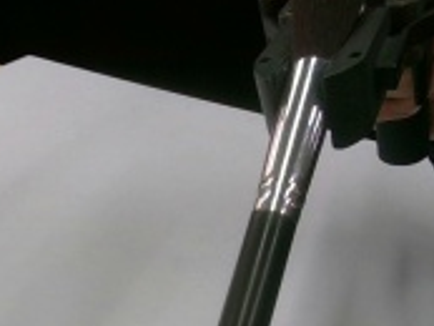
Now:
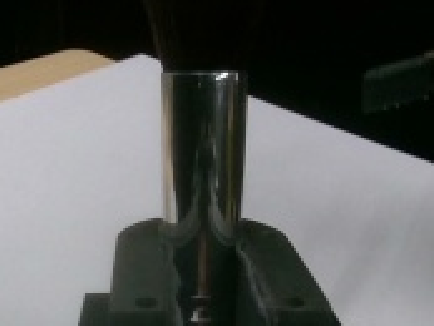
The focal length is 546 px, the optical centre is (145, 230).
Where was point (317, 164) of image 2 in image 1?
[207, 144]
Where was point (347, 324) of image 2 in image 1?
hidden
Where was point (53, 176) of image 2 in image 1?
out of view
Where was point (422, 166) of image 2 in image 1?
hidden
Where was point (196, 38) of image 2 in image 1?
moved
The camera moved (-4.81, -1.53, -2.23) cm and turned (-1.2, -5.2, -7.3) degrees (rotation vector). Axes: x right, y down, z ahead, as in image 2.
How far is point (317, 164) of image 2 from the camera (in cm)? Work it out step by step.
Same point in image 1: (207, 144)
Lens distortion: small
Without the rotation = (207, 144) rotated by (1.2, 5.2, 7.3) degrees = (269, 143)
Shift in x = 269 - 317 = -48 px
Pixels from centre = 269 - 145 = 124 px
Depth = (focal length · move right - pixels from centre · move ahead) / shift = (546 · (-4.81) - 124 · (-2.23)) / (-48) = (-2626.26 - (-276.52)) / (-48) = -2349.74 / (-48) = 49.0 cm
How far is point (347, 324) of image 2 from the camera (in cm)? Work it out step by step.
Same point in image 1: hidden, so can't triangulate
Estimated depth ≈ 32.6 cm
